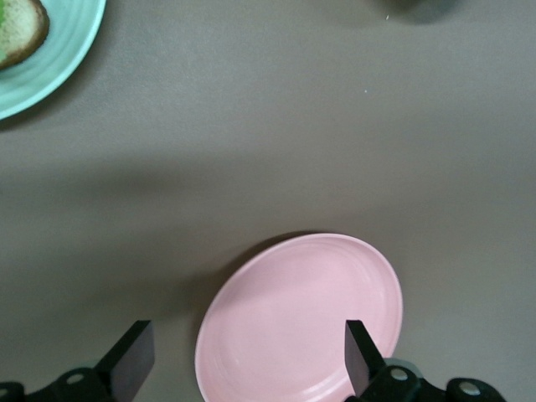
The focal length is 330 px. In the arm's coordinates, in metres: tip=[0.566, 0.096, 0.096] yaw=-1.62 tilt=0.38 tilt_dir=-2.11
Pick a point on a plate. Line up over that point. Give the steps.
Plate: at (270, 345)
Spot straight below the gripper: (214, 251)
Offset right in the image ~ 0.045 m
Offset up in the image ~ -0.099 m
Image right, in the arm's axes = (cos(yaw), sin(yaw)) = (cos(-1.62), sin(-1.62)) = (-0.049, -0.999)
Image up, in the arm's axes = (-sin(yaw), cos(yaw)) = (0.999, -0.049)
Move = offset right * image right + offset up * image up = 0.045 * (-0.049, -0.999) + (-0.099) * (0.999, -0.049) = (-0.101, -0.040) m
Target = tip + move = (0.566, 0.096) + (-0.101, -0.040) = (0.465, 0.056) m
Distance to move = sqrt((-0.101)**2 + (-0.040)**2) = 0.109 m
Lined up before moving (within 0.02 m)? 0.109 >= 0.02, so no
